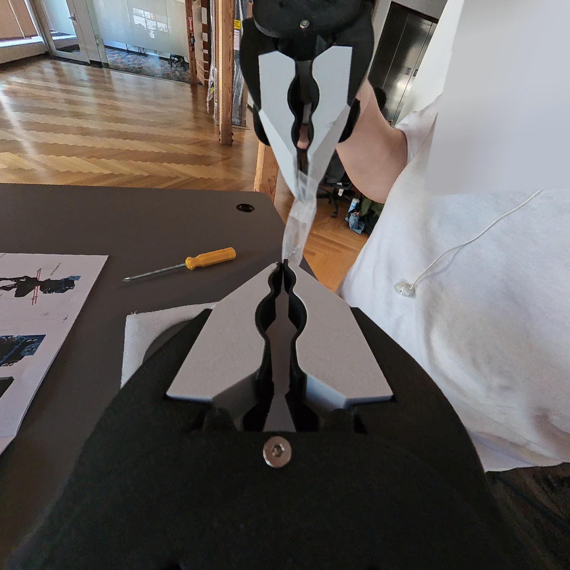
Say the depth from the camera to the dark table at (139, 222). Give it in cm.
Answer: 38.0 centimeters or so.
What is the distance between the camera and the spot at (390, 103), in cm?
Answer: It's roughly 454.3 centimeters from the lens.
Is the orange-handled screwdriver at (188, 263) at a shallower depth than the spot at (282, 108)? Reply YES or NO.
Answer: NO
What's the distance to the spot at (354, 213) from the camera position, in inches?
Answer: 108.2 inches or so.
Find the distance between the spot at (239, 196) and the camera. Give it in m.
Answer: I'd estimate 0.508 meters.
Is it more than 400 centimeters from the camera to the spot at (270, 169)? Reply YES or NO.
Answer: NO
